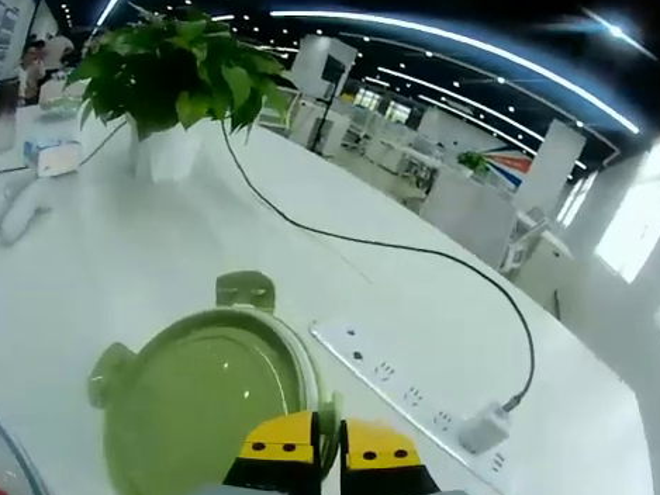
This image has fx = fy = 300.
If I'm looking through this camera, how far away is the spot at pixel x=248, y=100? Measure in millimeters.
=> 429 millimeters
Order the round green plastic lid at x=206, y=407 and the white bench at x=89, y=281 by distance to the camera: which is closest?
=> the round green plastic lid
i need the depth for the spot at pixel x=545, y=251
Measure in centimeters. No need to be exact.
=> 219 centimeters
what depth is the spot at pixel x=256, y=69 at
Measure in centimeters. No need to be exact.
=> 40 centimeters
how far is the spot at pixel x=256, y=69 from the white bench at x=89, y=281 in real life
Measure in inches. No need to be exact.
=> 15 inches
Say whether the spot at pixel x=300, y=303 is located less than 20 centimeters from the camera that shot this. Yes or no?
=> no
